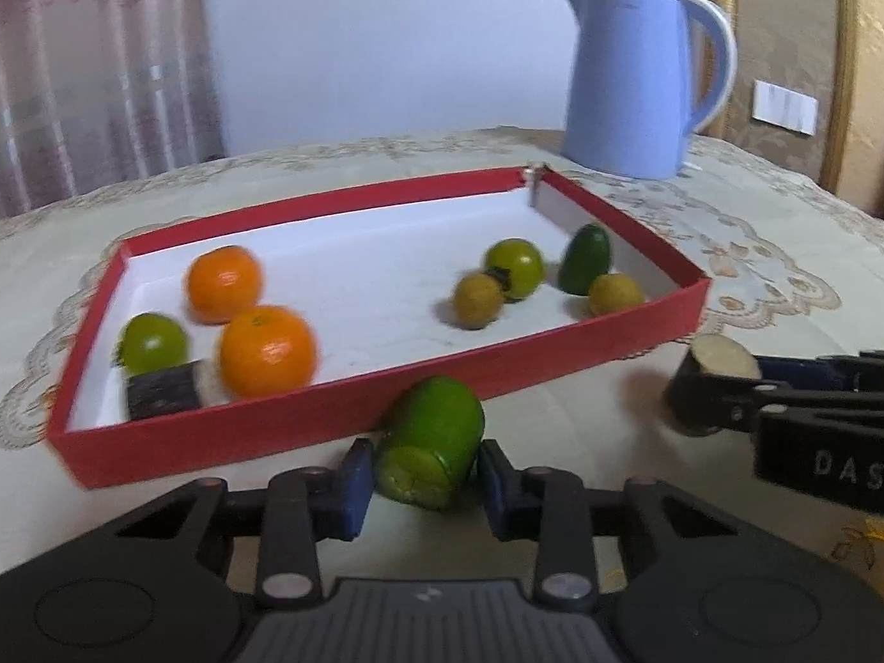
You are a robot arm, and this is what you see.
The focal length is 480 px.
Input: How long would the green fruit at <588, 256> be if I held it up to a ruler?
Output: 1.6 in
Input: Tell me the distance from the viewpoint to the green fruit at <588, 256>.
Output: 9.8 in
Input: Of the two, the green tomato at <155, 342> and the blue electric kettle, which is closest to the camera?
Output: The green tomato
